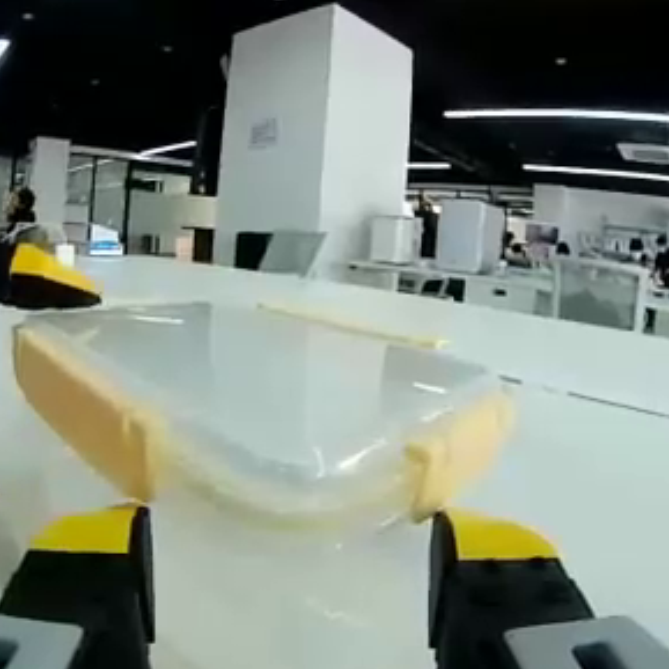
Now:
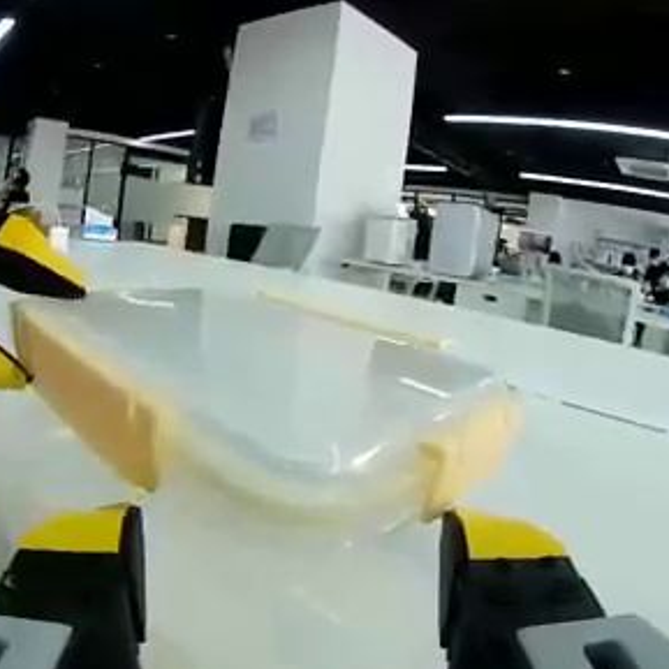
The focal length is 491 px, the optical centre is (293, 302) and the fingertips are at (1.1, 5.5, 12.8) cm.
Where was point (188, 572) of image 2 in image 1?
[190, 581]
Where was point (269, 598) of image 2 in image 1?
[269, 601]
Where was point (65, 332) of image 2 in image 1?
[65, 353]
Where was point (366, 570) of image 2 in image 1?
[359, 572]
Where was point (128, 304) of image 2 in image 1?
[134, 321]
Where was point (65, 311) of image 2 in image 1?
[66, 332]
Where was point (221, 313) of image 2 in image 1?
[224, 324]
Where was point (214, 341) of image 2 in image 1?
[218, 353]
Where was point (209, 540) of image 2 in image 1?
[205, 549]
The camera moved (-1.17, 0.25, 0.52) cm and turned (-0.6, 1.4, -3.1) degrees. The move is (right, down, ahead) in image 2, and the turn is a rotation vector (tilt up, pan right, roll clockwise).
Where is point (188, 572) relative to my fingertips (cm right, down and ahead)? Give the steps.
In image 1: (190, 581)
Lens distortion: too large to triangulate
Estimated depth ≈ 15.3 cm
Right of the camera ≈ -3.7 cm
Down from the camera ≈ 9.6 cm
Offset = (right, down, depth) - fingertips = (-3.7, 9.6, 15.3) - (1.1, 5.5, 12.8) = (-4.8, 4.1, 2.5) cm
Is that point where the fingertips would close? no
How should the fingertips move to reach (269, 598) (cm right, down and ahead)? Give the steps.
In image 1: (269, 601)
Lens distortion: too large to triangulate
Estimated depth ≈ 14.6 cm
Right of the camera ≈ -0.8 cm
Down from the camera ≈ 10.1 cm
Offset = (right, down, depth) - fingertips = (-0.8, 10.1, 14.6) - (1.1, 5.5, 12.8) = (-1.9, 4.6, 1.8) cm
Is that point where the fingertips would close? no
